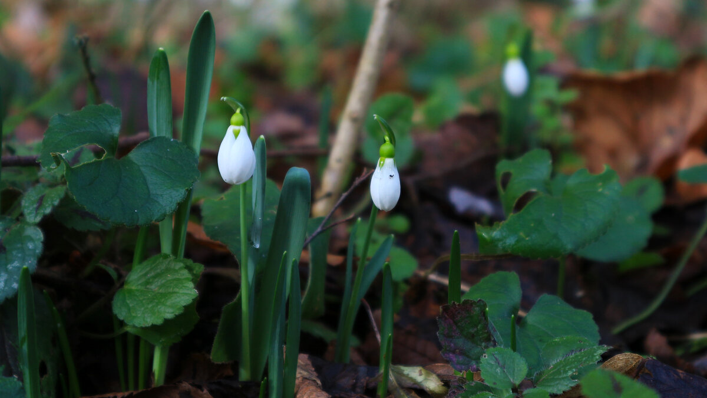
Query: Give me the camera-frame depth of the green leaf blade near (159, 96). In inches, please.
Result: It's roughly 11.1in from the lens.
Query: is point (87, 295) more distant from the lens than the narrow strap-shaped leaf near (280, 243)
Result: Yes
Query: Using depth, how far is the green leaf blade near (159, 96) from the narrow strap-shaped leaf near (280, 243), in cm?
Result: Roughly 7.2cm in a straight line.
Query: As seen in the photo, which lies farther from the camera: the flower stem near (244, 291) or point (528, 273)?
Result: Point (528, 273), it's more distant.
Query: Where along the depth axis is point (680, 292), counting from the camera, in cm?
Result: Maybe 42.2cm.
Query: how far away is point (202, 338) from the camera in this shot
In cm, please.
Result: About 33.0cm from the camera.
